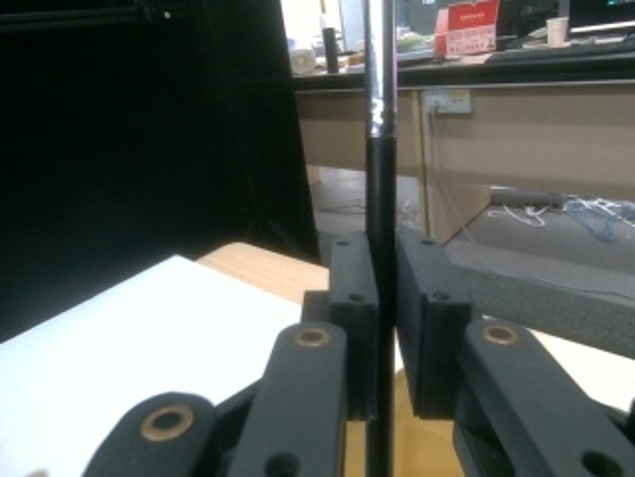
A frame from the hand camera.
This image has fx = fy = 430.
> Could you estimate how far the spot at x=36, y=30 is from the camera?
Around 89.6 cm.
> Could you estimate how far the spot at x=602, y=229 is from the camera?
Around 163.1 cm.
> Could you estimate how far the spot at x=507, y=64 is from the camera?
Around 82.1 cm.
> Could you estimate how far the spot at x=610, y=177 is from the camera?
Around 116.8 cm.
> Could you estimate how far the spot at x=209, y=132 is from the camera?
Around 127.3 cm.
